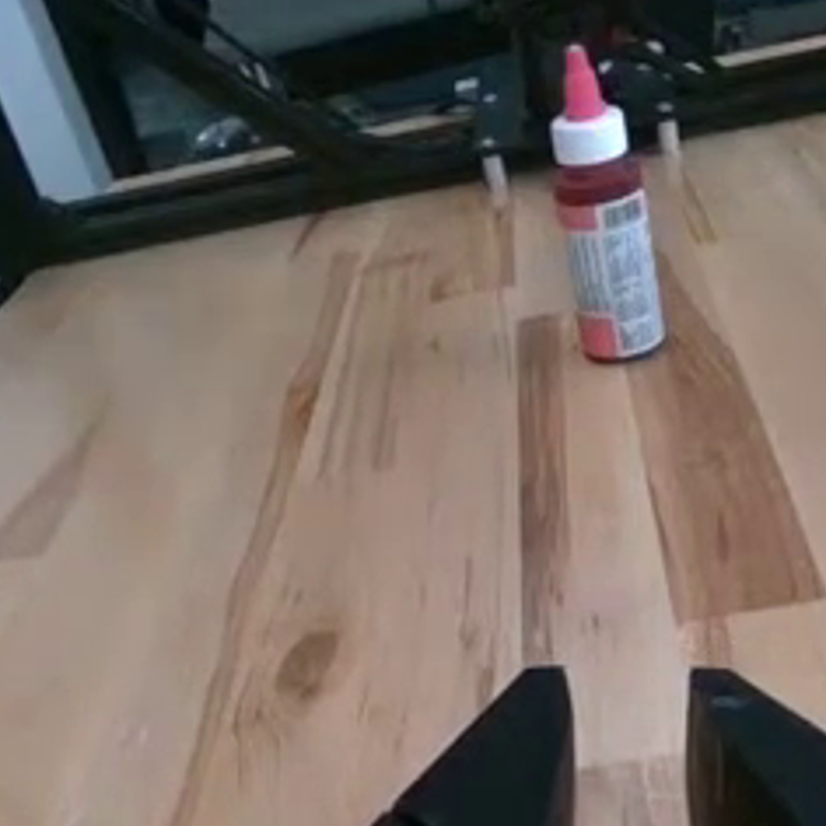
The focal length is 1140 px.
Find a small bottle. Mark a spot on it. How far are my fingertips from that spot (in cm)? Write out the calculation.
Where the fingertips would meet: at (628, 711), depth ≈ 10.9 cm
Small bottle: at (600, 176), depth ≈ 42.7 cm
Ahead = object depth - fingertip depth = 42.7 - 10.9 = 31.8 cm
Right of the fingertips ≈ 2.0 cm
Down from the fingertips ≈ -14.7 cm
Straight-line distance = √(ahead² + right² + down²) = √(31.8² + 2.0² + (-14.7)²) = 35.1 cm
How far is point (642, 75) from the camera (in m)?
0.669
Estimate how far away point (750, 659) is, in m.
0.306
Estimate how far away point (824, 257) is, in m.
0.510
